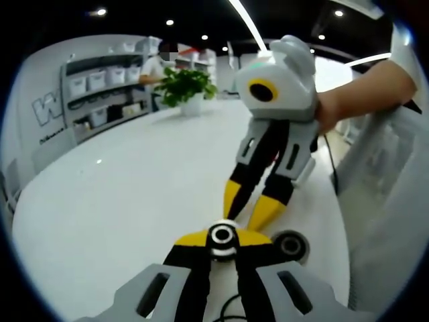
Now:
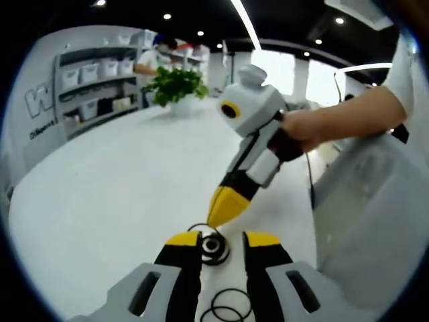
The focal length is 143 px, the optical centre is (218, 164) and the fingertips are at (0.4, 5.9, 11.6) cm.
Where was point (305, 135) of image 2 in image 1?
[323, 115]
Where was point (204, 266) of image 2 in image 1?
[214, 266]
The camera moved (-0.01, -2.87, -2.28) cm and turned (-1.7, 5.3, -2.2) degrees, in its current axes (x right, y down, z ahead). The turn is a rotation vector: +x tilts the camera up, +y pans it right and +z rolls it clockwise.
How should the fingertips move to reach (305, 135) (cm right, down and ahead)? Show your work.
In image 1: (323, 115)
Lens distortion: too large to triangulate
Depth by eye ~ 15.9 cm
Right of the camera ~ 11.3 cm
Down from the camera ~ -3.8 cm
From the fingertips = (right, down, depth) - fingertips = (11.3, -3.8, 15.9) - (0.4, 5.9, 11.6) = (10.9, -9.7, 4.3) cm
Between the fingers? no
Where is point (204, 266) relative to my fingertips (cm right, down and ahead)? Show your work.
In image 1: (214, 266)
Lens distortion: too large to triangulate
Depth by eye ~ 13.7 cm
Right of the camera ~ -1.8 cm
Down from the camera ~ 12.1 cm
From the fingertips = (right, down, depth) - fingertips = (-1.8, 12.1, 13.7) - (0.4, 5.9, 11.6) = (-2.2, 6.2, 2.1) cm
Between the fingers? no
